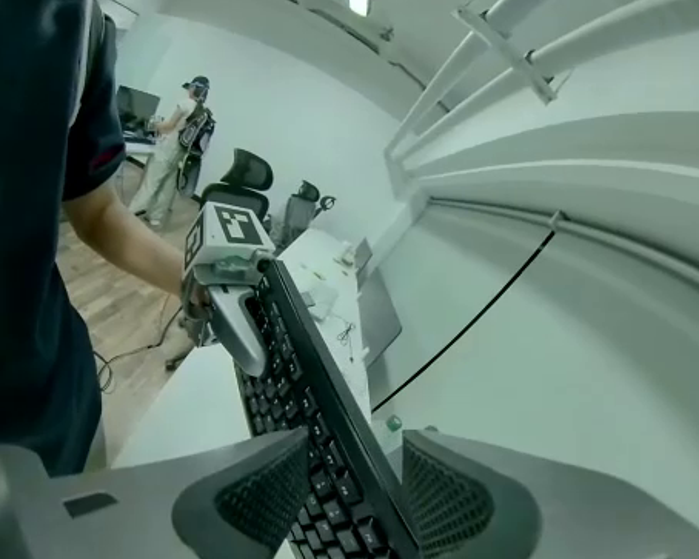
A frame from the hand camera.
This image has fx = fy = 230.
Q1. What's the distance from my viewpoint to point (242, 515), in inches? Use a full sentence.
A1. From the lens, point (242, 515) is about 2.0 inches away.

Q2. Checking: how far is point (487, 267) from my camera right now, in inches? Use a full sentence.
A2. Looking through the camera, point (487, 267) is about 42.6 inches away.

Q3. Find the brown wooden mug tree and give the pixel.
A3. I don't see the brown wooden mug tree anywhere in the frame.

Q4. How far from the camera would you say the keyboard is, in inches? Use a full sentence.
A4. Relative to the camera, the keyboard sits at a depth of 5.2 inches.

